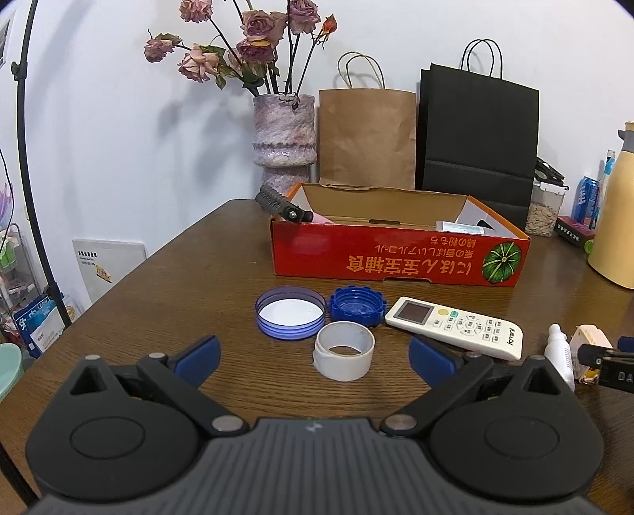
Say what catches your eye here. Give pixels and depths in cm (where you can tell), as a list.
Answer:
- purple lid (290, 312): 28.1 cm
- brown paper bag (367, 139): 55.0 cm
- flower vase (284, 139): 51.6 cm
- white remote (456, 327): 23.6 cm
- brush (279, 206): 28.6 cm
- white tape roll (344, 350)

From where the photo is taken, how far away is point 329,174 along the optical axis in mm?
607

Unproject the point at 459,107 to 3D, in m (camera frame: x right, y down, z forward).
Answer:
(0.271, -0.297, 0.456)

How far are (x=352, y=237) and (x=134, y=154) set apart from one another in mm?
739

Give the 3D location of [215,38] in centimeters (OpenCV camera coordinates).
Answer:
(-24.3, -54.8, 53.0)

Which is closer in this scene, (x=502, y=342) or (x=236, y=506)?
(x=236, y=506)

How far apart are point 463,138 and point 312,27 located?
0.343 m

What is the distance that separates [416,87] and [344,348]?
0.579 m

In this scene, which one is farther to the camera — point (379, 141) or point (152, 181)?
point (152, 181)

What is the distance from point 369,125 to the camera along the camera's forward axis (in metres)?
0.540

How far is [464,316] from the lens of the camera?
24.7 cm

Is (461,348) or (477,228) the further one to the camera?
(477,228)

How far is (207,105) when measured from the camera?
2.029 ft

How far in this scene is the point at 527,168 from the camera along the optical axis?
46.5cm

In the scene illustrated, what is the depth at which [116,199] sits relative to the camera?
2.522 ft

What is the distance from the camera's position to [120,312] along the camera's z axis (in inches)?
10.66

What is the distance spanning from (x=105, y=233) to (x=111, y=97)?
1.518ft

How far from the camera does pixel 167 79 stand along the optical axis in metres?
0.591
